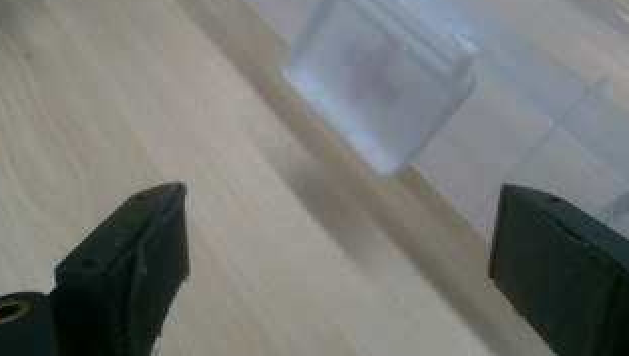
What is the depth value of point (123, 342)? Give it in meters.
Somewhere near 0.068 m.

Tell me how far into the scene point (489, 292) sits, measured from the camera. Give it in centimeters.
Roughly 20.0 cm.

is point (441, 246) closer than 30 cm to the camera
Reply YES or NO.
YES

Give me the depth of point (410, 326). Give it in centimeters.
It's roughly 19.3 cm from the lens.

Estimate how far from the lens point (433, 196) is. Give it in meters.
0.220 m.

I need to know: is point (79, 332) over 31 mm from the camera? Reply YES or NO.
YES

